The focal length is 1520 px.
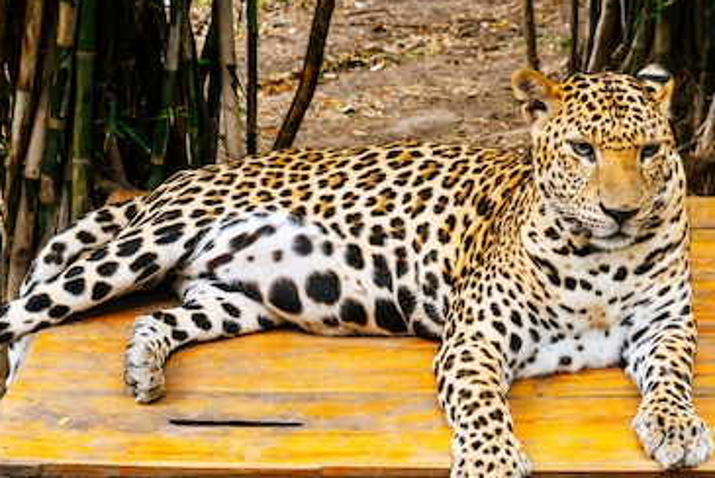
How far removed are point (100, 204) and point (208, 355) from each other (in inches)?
38.1

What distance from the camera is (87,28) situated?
4201 mm

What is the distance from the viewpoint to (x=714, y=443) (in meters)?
3.39

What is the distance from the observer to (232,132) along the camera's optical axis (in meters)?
4.86

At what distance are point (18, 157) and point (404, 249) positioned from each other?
120 centimetres

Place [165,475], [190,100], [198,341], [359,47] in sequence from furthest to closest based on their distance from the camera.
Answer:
1. [359,47]
2. [190,100]
3. [198,341]
4. [165,475]

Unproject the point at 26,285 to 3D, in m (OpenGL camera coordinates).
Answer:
(-0.92, -0.13, -4.24)

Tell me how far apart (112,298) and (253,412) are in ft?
2.52

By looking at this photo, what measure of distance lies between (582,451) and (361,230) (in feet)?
3.53

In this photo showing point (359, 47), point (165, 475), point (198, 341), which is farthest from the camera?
point (359, 47)

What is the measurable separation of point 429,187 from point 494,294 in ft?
2.01

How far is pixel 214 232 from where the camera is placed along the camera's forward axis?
4137 millimetres

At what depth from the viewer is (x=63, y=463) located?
3315 millimetres

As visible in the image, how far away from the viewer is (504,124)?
7550mm

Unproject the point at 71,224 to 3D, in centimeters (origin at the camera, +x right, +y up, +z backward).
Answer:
(-85, 4, -450)

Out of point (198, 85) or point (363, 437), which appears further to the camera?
point (198, 85)

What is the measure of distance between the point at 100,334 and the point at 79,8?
91 centimetres

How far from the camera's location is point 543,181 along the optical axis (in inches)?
147

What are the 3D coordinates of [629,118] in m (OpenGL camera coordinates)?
(0.65, 0.29, -3.60)

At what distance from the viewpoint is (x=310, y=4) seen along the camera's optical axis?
983 cm

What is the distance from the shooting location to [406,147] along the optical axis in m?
4.61

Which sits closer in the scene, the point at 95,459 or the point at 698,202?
the point at 95,459

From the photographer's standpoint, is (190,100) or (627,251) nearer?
(627,251)
